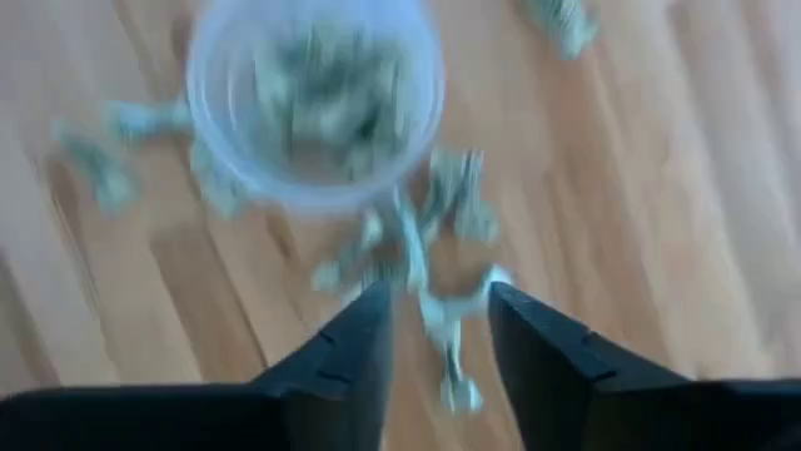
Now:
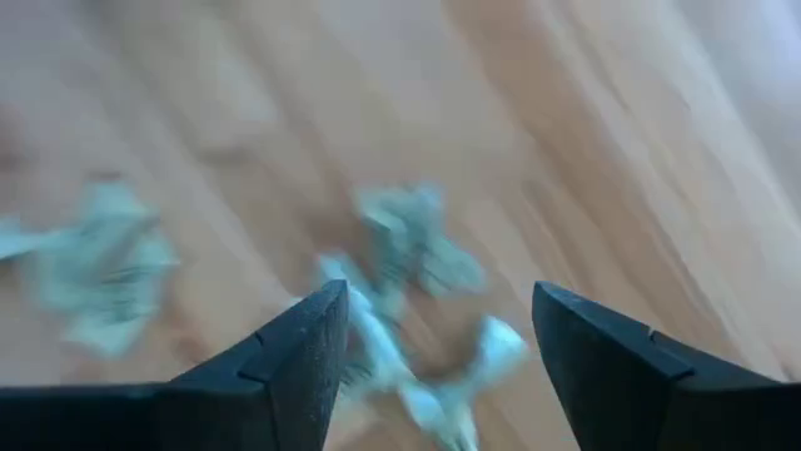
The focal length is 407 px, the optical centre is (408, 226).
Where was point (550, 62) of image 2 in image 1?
[585, 94]
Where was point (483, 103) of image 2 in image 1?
[530, 111]
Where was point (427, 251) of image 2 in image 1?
[463, 203]
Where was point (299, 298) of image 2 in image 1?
[365, 212]
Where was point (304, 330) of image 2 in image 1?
on the gripper
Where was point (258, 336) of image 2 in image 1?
on the gripper
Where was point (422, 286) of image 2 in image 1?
[453, 229]
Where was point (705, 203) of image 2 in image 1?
[669, 225]
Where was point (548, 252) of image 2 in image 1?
[548, 228]
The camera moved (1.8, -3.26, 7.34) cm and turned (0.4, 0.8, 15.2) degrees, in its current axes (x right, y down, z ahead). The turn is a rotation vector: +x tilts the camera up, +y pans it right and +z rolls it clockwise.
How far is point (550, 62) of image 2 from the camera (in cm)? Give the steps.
In image 1: (585, 94)
Lens distortion: small
Corrected for the turn = (585, 94) rotated by (-0.4, -0.8, -15.2) degrees = (538, 57)
Shift in x = 538 - 550 = -12 px
Pixels from centre = 538 - 408 = 130 px
Depth = (focal length * move right - pixels from centre * move ahead) / shift = (407 * 1.8 - 130 * 7.34) / (-12) = (732.6 - 954.2) / (-12) = -221.6 / (-12) = 18.5 cm
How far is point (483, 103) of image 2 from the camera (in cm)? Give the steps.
In image 1: (530, 111)
Lens distortion: small
Corrected for the turn = (530, 111) rotated by (-0.4, -0.8, -15.2) degrees = (490, 87)
Shift in y = 87 - 103 = -16 px
Pixels from centre = 87 - 226 = -139 px
Depth = (focal length * move down - pixels from centre * move ahead) / shift = (407 * (-3.26) - (-139) * 7.34) / (-16) = (-1326.82 - (-1020.26)) / (-16) = -306.56 / (-16) = 19.2 cm
